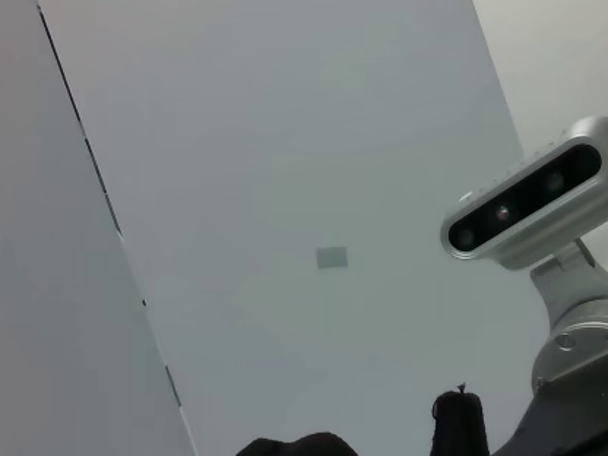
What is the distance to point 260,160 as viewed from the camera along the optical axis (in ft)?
2.926

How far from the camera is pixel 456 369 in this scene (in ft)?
2.877

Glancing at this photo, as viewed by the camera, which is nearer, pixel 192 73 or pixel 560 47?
pixel 192 73

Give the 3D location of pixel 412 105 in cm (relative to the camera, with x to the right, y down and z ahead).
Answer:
(10.4, -11.7, 86.7)

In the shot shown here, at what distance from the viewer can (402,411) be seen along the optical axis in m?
0.887

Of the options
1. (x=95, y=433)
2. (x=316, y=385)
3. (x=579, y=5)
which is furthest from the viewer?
(x=579, y=5)

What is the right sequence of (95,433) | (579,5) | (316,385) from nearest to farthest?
1. (95,433)
2. (316,385)
3. (579,5)

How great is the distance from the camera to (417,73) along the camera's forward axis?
86.5cm

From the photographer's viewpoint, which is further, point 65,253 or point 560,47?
point 560,47

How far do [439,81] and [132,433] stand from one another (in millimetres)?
442

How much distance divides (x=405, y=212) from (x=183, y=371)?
280 millimetres

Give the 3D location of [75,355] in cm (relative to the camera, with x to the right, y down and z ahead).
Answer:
(-20.1, 11.3, 77.4)

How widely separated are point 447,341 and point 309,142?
23.8cm

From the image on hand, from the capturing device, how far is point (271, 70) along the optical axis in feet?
2.904

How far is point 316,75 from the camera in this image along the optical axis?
0.879m

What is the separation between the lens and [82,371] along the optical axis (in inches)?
30.54

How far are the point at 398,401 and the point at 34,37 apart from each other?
514mm

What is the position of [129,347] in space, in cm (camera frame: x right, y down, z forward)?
(-17.2, 11.7, 86.5)

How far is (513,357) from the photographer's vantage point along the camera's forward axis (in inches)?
34.23

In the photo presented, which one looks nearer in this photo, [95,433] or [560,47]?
[95,433]

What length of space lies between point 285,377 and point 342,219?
171 millimetres

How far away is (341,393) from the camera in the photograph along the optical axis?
0.894 metres

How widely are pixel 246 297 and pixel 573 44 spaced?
0.632 m
